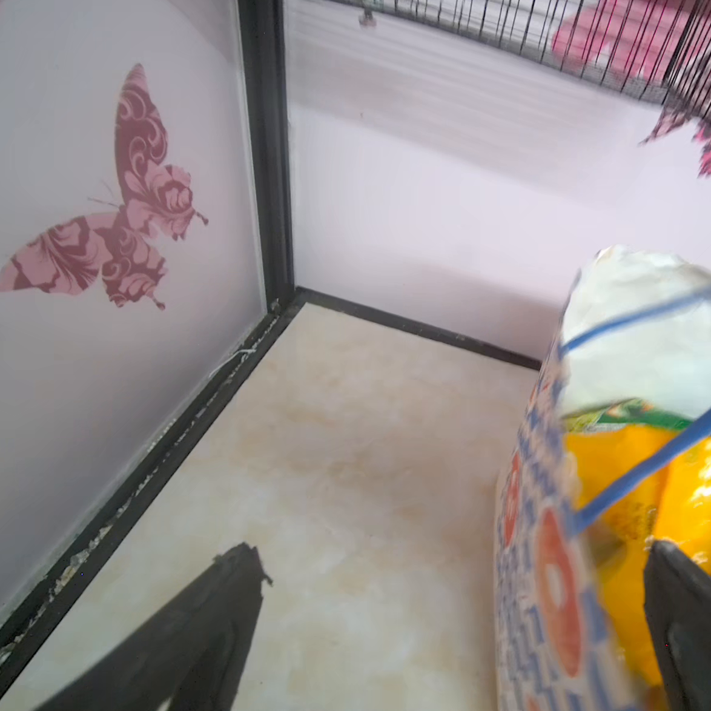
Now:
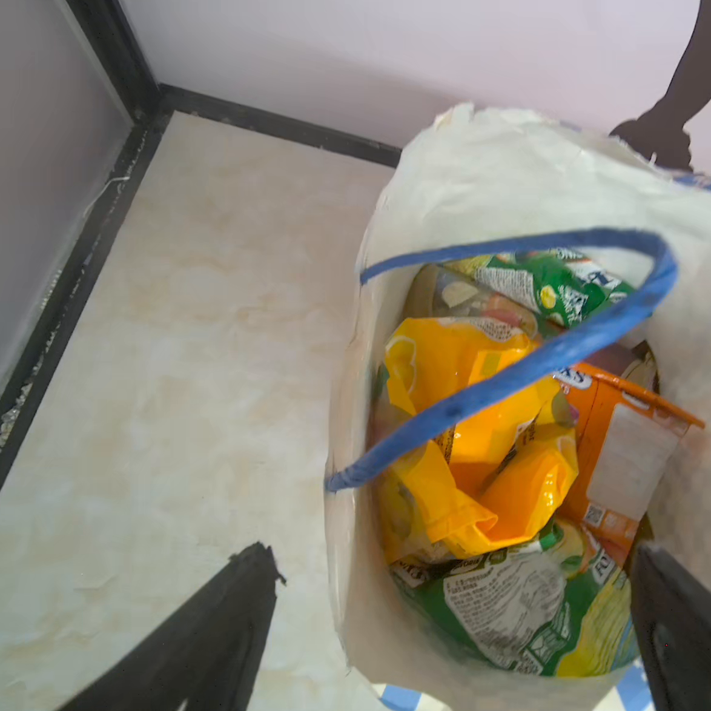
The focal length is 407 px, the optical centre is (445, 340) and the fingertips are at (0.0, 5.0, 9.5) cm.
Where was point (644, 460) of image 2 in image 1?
out of view
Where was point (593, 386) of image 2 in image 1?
out of view
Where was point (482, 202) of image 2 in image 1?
[600, 352]
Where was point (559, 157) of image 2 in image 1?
[682, 308]
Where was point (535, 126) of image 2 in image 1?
[669, 272]
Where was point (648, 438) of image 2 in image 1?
out of view
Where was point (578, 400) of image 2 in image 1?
out of view
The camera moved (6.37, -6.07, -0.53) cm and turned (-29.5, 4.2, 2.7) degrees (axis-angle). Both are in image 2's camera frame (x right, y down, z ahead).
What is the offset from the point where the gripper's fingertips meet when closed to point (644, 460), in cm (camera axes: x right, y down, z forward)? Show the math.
In image 1: out of view, so can't triangulate
Depth ≈ 27.5 cm
Right of the camera ≈ 13.4 cm
Down from the camera ≈ 7.6 cm
Offset = (right, down, depth) − fingertips = (13.4, 7.6, 27.5) − (0.0, 5.0, 9.5) = (13.4, 2.6, 18.0) cm
Between the fingers? no
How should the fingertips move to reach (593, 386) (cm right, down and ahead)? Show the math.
In image 1: out of view, so can't triangulate
Depth ≈ 27.8 cm
Right of the camera ≈ 10.1 cm
Down from the camera ≈ 2.9 cm
Offset = (right, down, depth) − fingertips = (10.1, 2.9, 27.8) − (0.0, 5.0, 9.5) = (10.1, -2.1, 18.3) cm
Between the fingers? no
